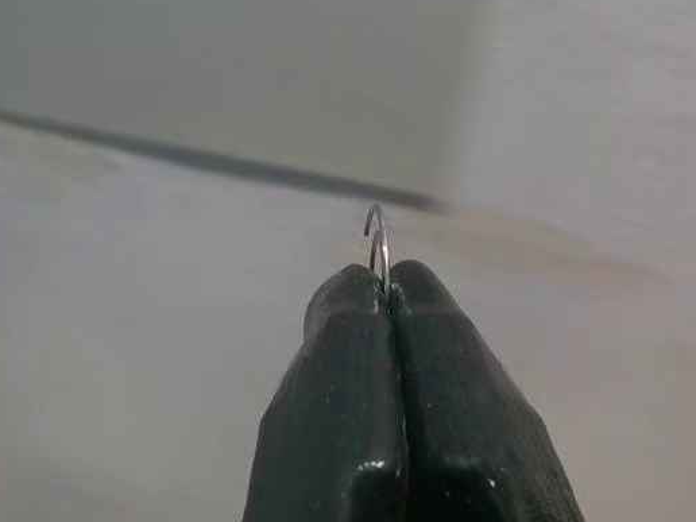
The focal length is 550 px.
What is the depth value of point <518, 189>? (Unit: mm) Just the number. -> 315
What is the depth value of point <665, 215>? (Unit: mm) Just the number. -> 308
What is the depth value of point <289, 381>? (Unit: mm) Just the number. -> 67
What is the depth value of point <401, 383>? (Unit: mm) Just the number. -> 68
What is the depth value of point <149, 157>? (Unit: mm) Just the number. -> 348
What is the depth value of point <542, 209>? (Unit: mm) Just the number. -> 317
